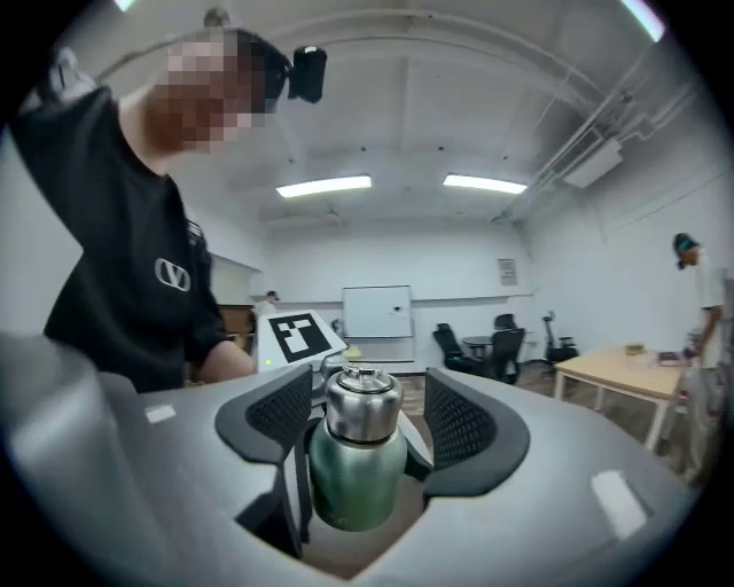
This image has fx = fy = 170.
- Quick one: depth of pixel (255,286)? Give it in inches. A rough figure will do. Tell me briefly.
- Pixel (255,286) has a depth from the camera of 133 in.
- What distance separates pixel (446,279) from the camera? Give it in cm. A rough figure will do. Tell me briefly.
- From the viewpoint of this photo, pixel (446,279) is 319 cm away.
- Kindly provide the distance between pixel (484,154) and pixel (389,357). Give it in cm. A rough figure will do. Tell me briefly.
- Pixel (484,154) and pixel (389,357) sit about 376 cm from each other.
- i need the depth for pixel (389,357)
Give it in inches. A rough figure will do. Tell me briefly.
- Looking through the camera, pixel (389,357) is about 122 in away.
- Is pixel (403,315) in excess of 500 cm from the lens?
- No
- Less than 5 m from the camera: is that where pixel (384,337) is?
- Yes
